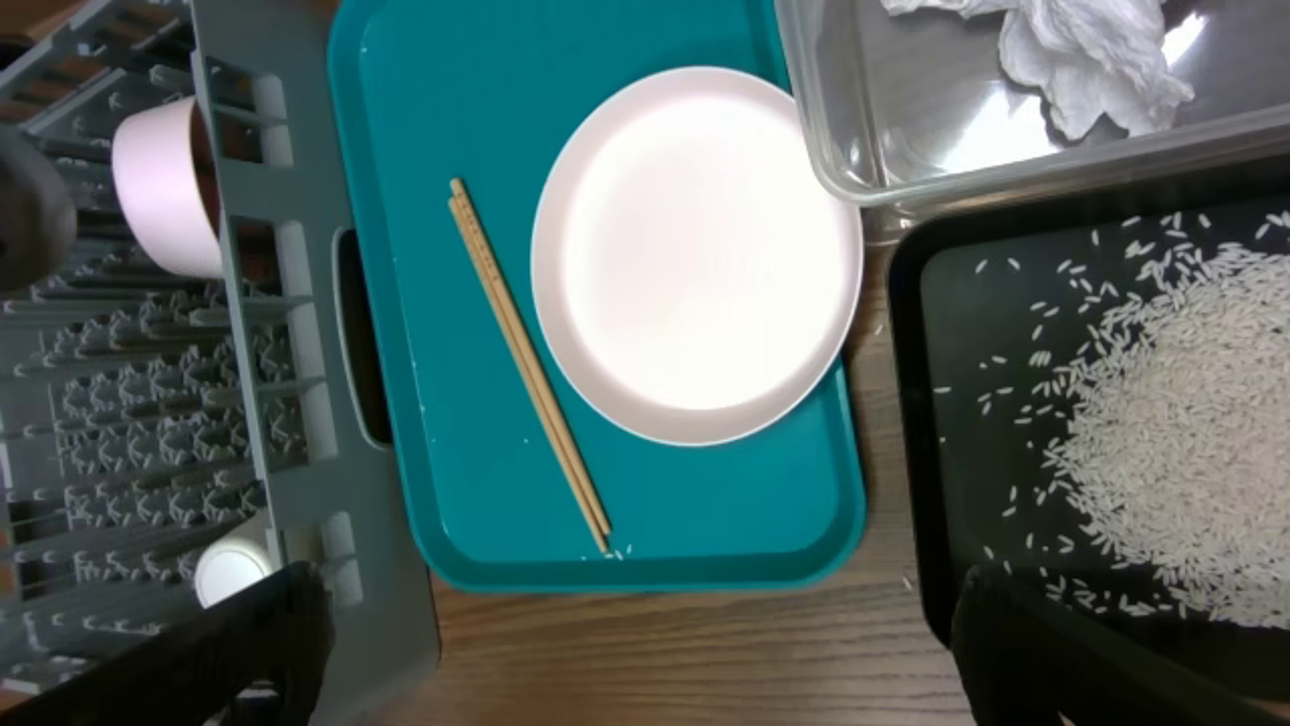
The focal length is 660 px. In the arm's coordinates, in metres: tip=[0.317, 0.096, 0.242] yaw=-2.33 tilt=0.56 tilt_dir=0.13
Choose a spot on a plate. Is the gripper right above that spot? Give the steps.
Plate: at (696, 251)
Where the gripper would land: (866, 393)
Gap right in the picture ≈ -0.088 m
Gap up in the picture ≈ 0.070 m
Picture right, in the arm's axes = (cos(yaw), sin(yaw)) = (cos(-2.33), sin(-2.33)) = (-0.688, -0.725)
Picture up, in the arm's axes = (-sin(yaw), cos(yaw)) = (0.725, -0.688)
Move = gap right · picture right + gap up · picture up = -0.088 · (-0.688, -0.725) + 0.070 · (0.725, -0.688) = (0.111, 0.016) m
New position = tip + move = (0.317, 0.096) + (0.111, 0.016) = (0.428, 0.112) m
Length of the move = √(0.111² + 0.016²) = 0.112 m
Lined up (within 0.02 m)? 0.112 ≥ 0.02, so no
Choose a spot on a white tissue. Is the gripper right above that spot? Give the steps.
White tissue: at (1089, 51)
Where the gripper would land: (866, 393)
Gap right in the picture ≈ 0.076 m
Gap up in the picture ≈ 0.130 m
Picture right, in the arm's axes = (cos(yaw), sin(yaw)) = (cos(-2.33), sin(-2.33)) = (-0.688, -0.725)
Picture up, in the arm's axes = (-sin(yaw), cos(yaw)) = (0.725, -0.688)
Move = gap right · picture right + gap up · picture up = 0.076 · (-0.688, -0.725) + 0.130 · (0.725, -0.688) = (0.042, -0.145) m
New position = tip + move = (0.317, 0.096) + (0.042, -0.145) = (0.359, -0.049) m
Length of the move = √(0.042² + (-0.145)²) = 0.151 m
Lined up (within 0.02 m)? 0.151 ≥ 0.02, so no
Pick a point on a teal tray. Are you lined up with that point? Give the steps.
Teal tray: at (426, 507)
Where the gripper would land: (866, 393)
Gap right in the picture ≈ -0.284 m
Gap up in the picture ≈ -0.099 m
Picture right, in the arm's axes = (cos(yaw), sin(yaw)) = (cos(-2.33), sin(-2.33)) = (-0.688, -0.725)
Picture up, in the arm's axes = (-sin(yaw), cos(yaw)) = (0.725, -0.688)
Move = gap right · picture right + gap up · picture up = -0.284 · (-0.688, -0.725) + (-0.099) · (0.725, -0.688) = (0.124, 0.274) m
New position = tip + move = (0.317, 0.096) + (0.124, 0.274) = (0.441, 0.370) m
Length of the move = √(0.124² + 0.274²) = 0.301 m
Lined up (within 0.02 m)? 0.301 ≥ 0.02, so no
